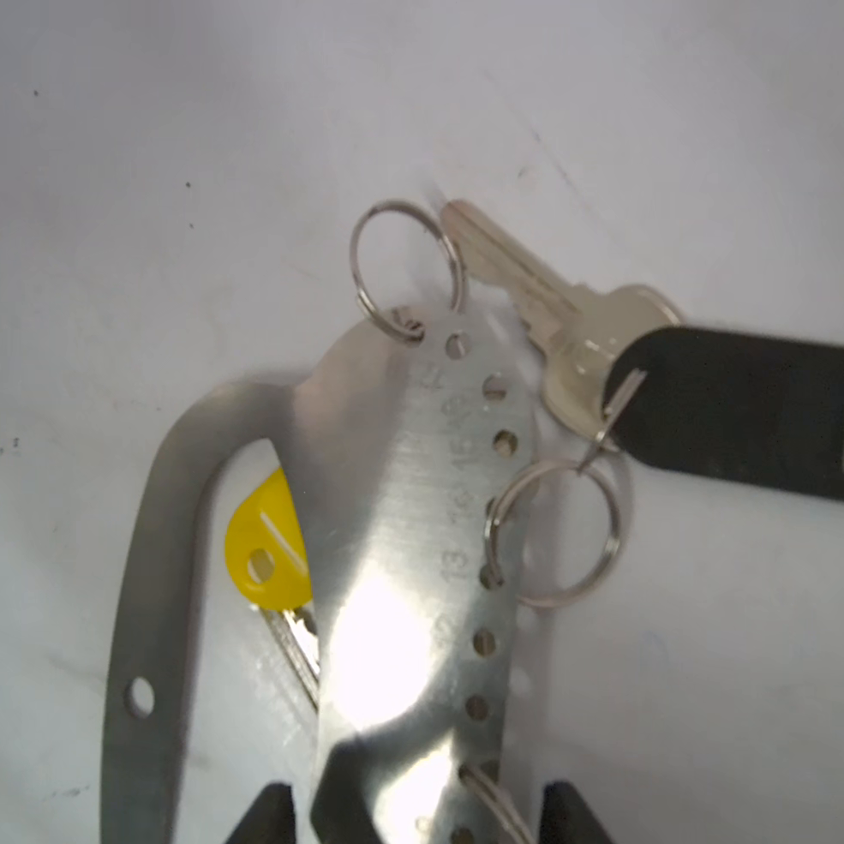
(1) Is 0.9 inches forward too short, in the sense that the gripper's fingertips would stop short of the key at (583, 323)? Format: JSON
Solution: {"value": true}
(2) Should the robot move its gripper left or right to line up with the yellow tag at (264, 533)? Format: JSON
Solution: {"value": "left"}
(3) Is the yellow tag down or up from the key as it appears in the image? Format: JSON
Solution: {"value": "down"}
(4) For the yellow tag to end up at the key, does it shift right or left? Format: JSON
Solution: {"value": "right"}
